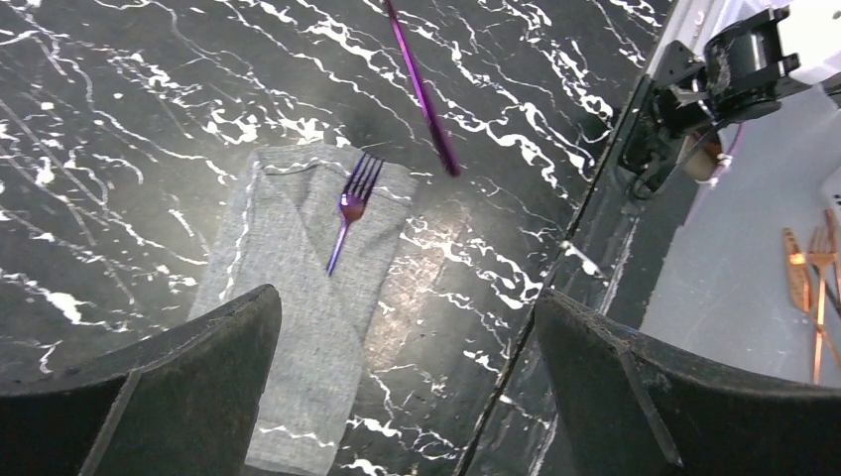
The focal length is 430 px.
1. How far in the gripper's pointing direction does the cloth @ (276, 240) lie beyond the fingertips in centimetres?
14.0 cm.
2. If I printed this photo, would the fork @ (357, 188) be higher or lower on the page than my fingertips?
Higher.
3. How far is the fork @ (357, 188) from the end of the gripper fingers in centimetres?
23.3 cm.
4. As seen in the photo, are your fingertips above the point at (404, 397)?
Yes.
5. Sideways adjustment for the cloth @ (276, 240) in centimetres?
Left 10.8 cm.
